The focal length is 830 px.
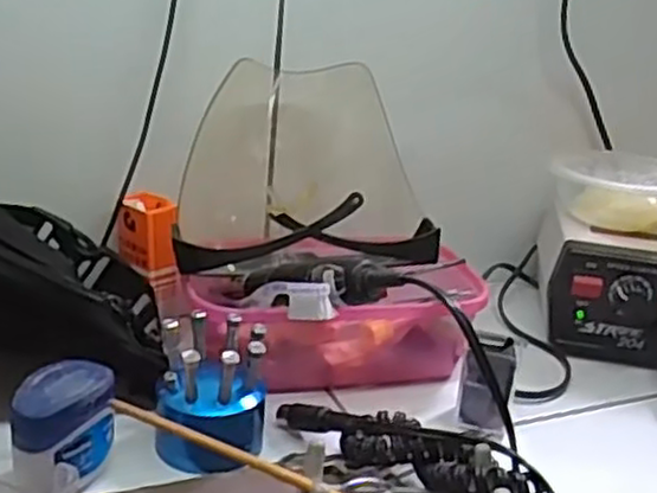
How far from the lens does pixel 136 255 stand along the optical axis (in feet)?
1.748

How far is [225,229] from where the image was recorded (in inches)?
21.15

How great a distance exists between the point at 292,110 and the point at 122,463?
0.258 m

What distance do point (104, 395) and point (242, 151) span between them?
19.3 cm

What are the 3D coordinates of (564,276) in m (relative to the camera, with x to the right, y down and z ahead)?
(0.164, 0.021, 0.580)

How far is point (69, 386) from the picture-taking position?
1.316 ft

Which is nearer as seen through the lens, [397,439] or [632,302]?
[397,439]

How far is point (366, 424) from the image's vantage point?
0.452m

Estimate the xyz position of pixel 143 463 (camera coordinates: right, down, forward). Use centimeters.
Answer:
(-9.8, 11.5, 44.3)

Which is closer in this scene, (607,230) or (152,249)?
(152,249)

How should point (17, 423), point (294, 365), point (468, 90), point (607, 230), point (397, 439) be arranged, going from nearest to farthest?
point (17, 423) < point (397, 439) < point (294, 365) < point (607, 230) < point (468, 90)

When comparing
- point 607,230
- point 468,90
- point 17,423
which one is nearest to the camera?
point 17,423

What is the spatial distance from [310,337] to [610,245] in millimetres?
222

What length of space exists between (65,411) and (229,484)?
9.2 cm

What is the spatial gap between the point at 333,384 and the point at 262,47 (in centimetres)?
22.7

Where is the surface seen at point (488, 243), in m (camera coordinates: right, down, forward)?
(0.135, -0.003, 0.703)

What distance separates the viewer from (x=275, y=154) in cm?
58.3

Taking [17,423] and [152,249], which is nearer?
[17,423]

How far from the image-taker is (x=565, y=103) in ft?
2.180

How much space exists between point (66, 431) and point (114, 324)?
79 mm

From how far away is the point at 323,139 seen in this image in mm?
564

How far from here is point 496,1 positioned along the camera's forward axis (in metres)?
0.648

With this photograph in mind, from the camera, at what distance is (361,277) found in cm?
45.8
